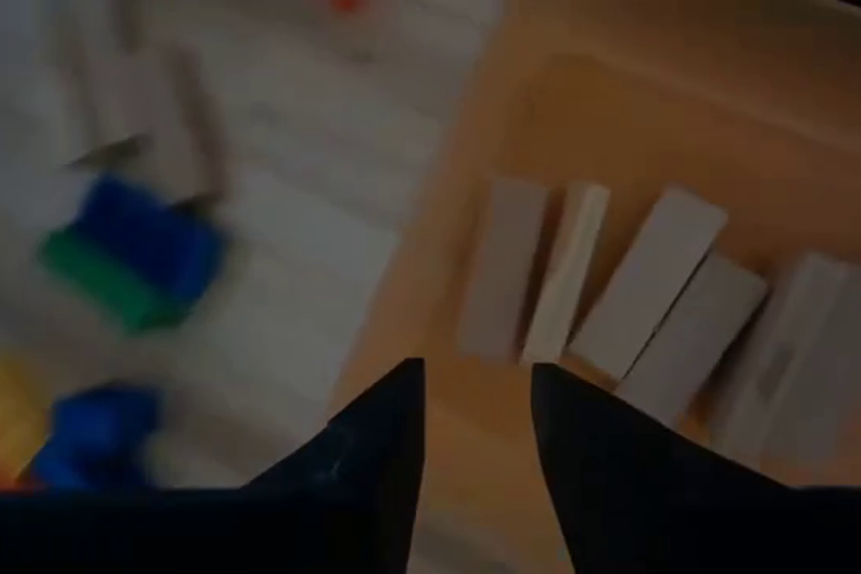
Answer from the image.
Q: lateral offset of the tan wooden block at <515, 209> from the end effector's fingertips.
right 0.9 inches
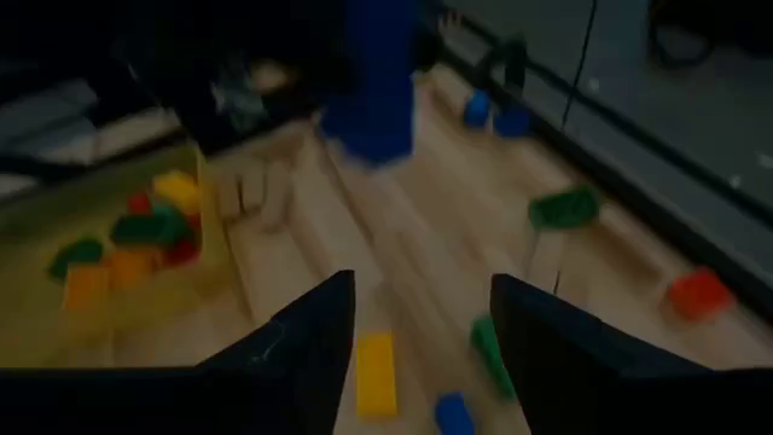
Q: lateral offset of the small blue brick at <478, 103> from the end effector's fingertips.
right 4.0 inches
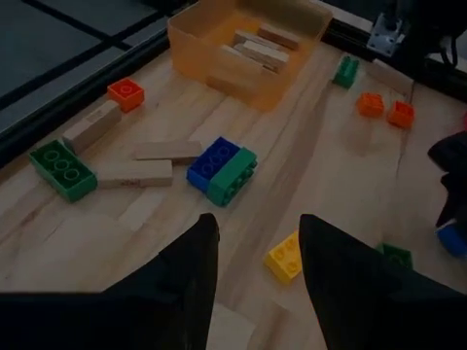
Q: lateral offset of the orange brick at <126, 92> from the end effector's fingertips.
left 5.6 inches
